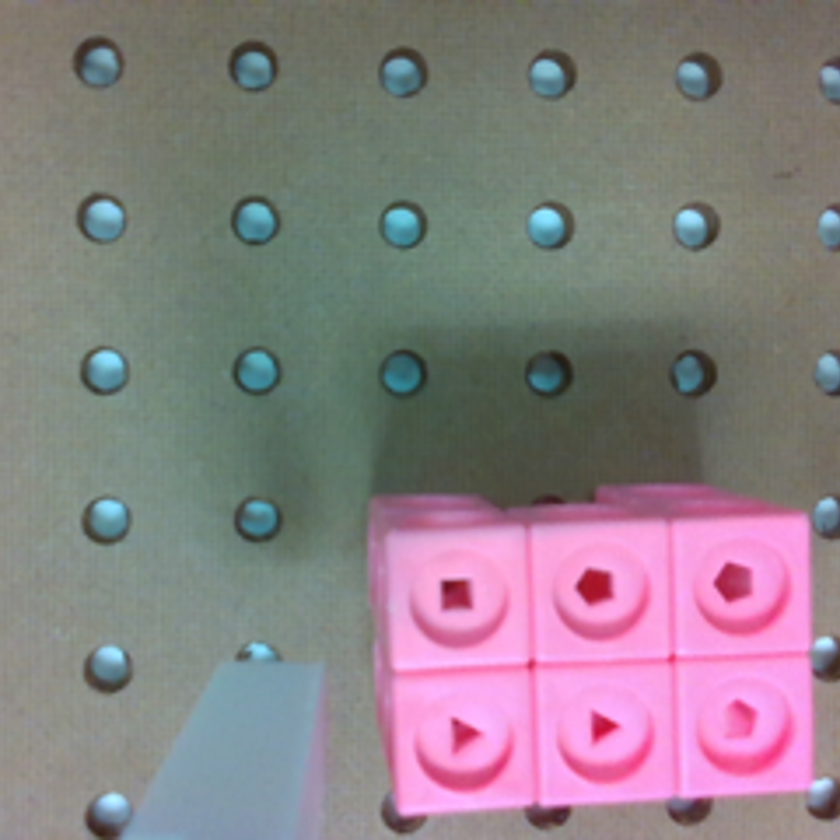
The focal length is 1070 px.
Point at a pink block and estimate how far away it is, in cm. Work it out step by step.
Location: (747, 708)
Edges: (743, 661), (747, 794)
Size in pixels = sqrt((747 - 743)**2 + (794 - 661)**2) = 133 px
True size ~ 1.9 cm
Distance = focal length * true size / size in pixels = 1070 * 1.9 / 133 = 15.3 cm
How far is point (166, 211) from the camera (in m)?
0.18
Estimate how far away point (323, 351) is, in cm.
18.3
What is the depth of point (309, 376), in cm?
18.3
